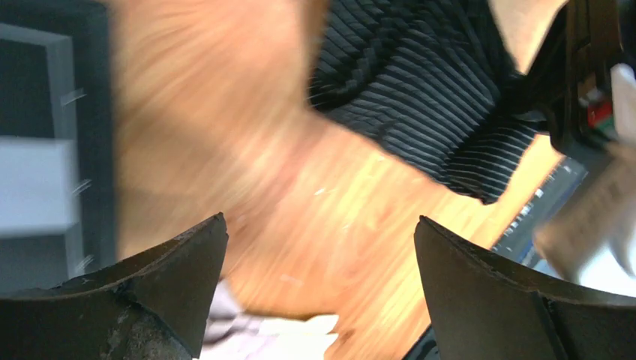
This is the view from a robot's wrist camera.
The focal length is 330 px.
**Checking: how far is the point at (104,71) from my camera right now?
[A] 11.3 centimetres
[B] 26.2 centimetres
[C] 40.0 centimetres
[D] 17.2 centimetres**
A

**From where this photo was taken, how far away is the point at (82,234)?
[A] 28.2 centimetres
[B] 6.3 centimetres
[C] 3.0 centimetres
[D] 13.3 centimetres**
D

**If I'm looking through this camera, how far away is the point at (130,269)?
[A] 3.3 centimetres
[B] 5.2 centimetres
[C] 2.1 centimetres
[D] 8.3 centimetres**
D

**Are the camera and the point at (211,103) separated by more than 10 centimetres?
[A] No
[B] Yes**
B

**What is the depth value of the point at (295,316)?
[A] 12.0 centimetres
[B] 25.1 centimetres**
B

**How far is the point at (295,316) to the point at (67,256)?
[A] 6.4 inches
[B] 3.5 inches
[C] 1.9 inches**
A

